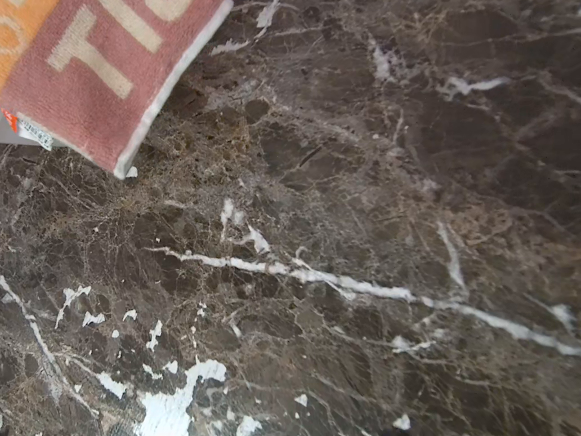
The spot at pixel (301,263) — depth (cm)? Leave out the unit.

24.3

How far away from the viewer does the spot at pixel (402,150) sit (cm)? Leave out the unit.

24.5

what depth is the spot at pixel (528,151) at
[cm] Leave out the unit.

23.5

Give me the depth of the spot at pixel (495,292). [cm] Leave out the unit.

22.6

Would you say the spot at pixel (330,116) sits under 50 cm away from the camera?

yep

